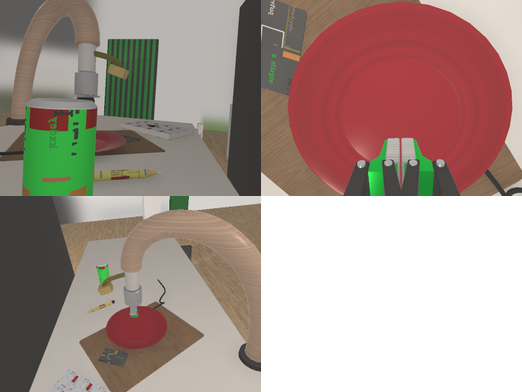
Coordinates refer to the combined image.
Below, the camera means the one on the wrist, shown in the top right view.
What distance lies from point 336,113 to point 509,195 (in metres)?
0.237

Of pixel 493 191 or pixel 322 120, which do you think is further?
pixel 493 191

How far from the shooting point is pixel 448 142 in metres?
0.196

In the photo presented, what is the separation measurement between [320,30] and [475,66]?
0.151 metres

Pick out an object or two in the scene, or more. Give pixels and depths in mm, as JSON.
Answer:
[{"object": "card", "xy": [271, 44], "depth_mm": 169}, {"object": "plate", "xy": [399, 92], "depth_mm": 179}]

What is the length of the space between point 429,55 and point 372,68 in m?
0.057

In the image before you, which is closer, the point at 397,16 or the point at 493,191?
the point at 397,16

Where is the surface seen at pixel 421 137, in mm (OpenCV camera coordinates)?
(33, 45, 194)

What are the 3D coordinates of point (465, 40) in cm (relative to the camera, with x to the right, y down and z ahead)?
(6.6, -5.1, 15.2)

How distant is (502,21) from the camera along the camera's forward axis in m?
0.161

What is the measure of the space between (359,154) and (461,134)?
4.67 inches

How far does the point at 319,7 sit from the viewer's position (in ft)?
0.524

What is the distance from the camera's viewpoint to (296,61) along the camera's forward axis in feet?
0.570

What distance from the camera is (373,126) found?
19.1 cm

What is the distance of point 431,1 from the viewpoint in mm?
157

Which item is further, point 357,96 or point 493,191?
point 493,191

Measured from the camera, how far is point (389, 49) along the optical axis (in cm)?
16.3

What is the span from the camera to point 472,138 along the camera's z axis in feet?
0.614
